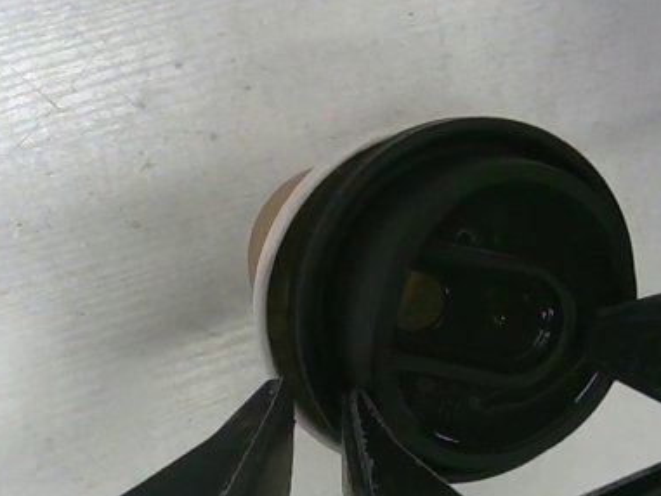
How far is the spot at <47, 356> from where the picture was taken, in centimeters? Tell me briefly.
Depth: 23.3 cm.
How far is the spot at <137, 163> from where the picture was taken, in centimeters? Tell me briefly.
Depth: 23.4 cm.
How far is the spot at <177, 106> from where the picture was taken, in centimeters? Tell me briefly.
Depth: 23.5 cm.
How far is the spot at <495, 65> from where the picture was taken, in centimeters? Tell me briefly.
Depth: 26.4 cm.
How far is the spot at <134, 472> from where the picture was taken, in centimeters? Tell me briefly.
Depth: 24.6 cm.
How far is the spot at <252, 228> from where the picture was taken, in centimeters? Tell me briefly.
Depth: 24.6 cm.
